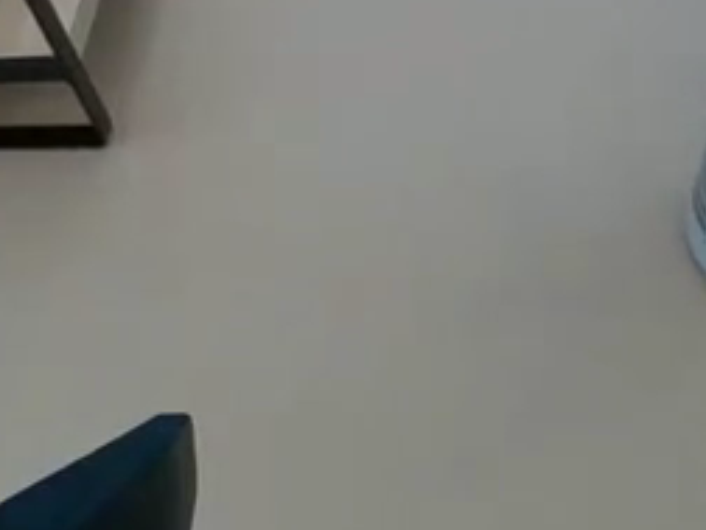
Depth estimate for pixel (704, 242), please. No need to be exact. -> 27 cm
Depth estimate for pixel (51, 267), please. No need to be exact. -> 31 cm
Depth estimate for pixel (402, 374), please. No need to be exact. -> 28 cm
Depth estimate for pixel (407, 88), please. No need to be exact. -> 34 cm
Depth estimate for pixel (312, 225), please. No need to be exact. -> 31 cm
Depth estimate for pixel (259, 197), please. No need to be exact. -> 32 cm
